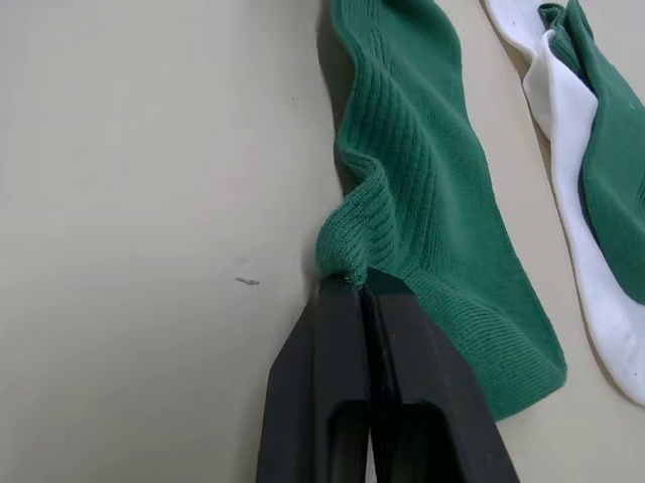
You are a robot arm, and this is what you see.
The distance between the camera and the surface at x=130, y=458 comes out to 2.7 inches.
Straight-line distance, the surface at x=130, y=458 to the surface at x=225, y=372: 0.8 inches.
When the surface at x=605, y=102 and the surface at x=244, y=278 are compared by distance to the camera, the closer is the surface at x=244, y=278.
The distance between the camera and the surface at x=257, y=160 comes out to 4.0 inches.
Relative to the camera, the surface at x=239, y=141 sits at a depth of 4.0 inches.
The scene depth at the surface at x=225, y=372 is 3.2 inches.
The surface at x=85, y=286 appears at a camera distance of 2.9 inches.
